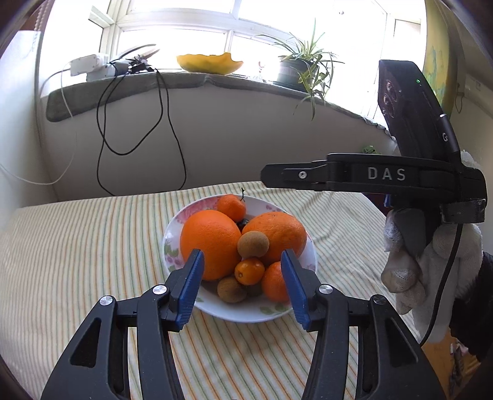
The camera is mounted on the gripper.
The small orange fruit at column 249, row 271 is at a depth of 15.4 centimetres.
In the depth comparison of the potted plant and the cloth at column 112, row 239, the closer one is the cloth.
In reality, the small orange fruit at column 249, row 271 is 2.7 centimetres wide.
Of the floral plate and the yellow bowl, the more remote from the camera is the yellow bowl.
